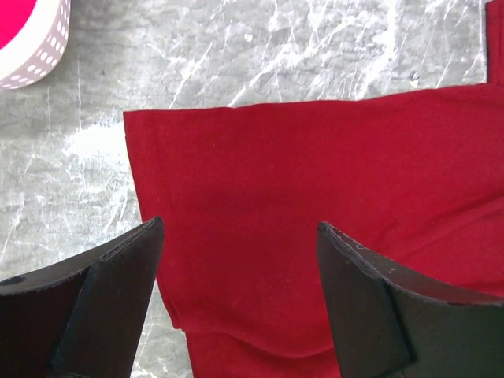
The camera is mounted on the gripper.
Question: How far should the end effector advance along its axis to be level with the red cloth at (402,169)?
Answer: approx. 0.136m

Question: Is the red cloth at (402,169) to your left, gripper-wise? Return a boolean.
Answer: false

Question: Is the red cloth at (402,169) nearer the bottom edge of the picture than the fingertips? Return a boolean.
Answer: false

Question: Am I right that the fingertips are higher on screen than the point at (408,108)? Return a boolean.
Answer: false

